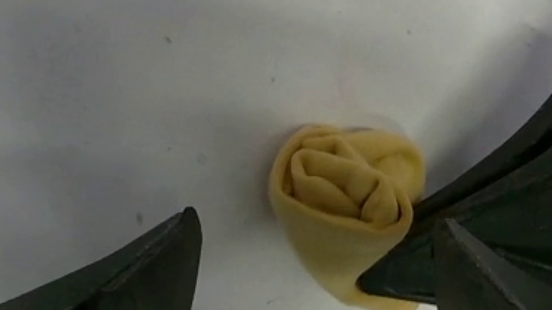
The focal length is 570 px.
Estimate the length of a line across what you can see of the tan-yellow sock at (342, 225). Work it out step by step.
Physical size ≈ 5.8 cm
Edges: (338, 298), (349, 131)
Size in pixels = √((349 - 338)² + (298 - 131)²) = 167 px
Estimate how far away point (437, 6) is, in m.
0.201
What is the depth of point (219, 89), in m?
0.163
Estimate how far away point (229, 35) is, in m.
0.160
